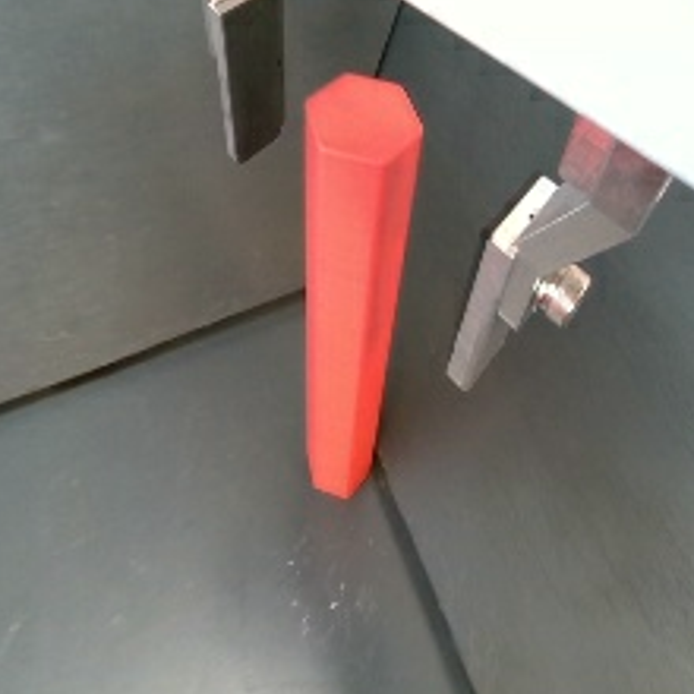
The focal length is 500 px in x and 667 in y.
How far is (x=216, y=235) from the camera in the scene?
272mm

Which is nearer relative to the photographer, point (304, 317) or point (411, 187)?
point (411, 187)

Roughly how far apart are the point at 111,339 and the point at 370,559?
0.529 feet

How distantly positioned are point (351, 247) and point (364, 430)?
0.085m

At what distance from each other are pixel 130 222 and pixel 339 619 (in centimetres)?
18.3

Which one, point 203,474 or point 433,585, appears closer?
point 433,585

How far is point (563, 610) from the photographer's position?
0.604ft

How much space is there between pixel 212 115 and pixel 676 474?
24.2 centimetres

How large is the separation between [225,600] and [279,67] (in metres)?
0.171

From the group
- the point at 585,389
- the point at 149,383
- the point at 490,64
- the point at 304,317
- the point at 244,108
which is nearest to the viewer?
the point at 244,108

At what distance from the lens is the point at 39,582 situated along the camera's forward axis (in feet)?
0.706

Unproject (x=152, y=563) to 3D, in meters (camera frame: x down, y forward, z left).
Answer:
(0.074, 0.223, 0.089)

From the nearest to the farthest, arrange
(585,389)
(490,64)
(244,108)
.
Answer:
(244,108)
(585,389)
(490,64)

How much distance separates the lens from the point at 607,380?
0.620 ft

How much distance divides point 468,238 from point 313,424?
0.097 metres

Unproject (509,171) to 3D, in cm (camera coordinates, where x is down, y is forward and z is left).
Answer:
(-6.0, 22.7, -7.4)

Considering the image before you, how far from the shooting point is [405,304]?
24.9cm

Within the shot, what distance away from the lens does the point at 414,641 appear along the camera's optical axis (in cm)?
21.5

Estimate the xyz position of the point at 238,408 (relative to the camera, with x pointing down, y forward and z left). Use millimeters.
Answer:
(25, 263, 58)

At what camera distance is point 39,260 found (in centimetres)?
24.4

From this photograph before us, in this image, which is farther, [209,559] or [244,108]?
[209,559]

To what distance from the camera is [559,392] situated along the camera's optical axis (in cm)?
19.8

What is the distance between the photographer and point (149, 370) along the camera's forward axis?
27.0 cm
